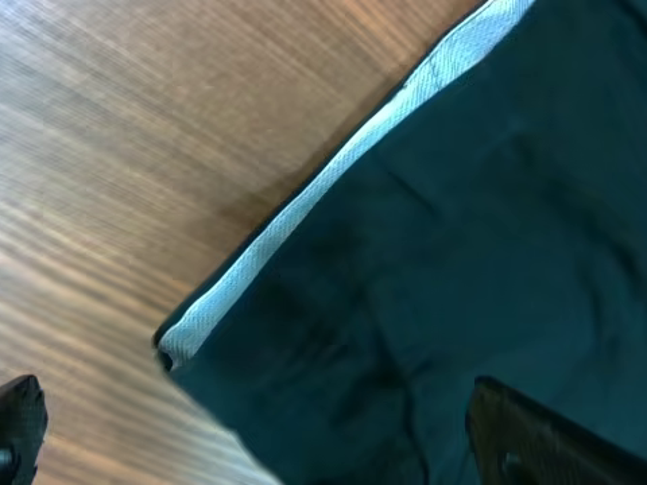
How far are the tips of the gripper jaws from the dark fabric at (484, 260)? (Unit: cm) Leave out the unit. 16.7
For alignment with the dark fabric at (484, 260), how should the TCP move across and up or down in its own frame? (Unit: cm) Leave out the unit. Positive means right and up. [11.2, -3.1]
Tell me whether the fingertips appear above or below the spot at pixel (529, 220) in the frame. below
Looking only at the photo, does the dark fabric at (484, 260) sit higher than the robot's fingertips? yes
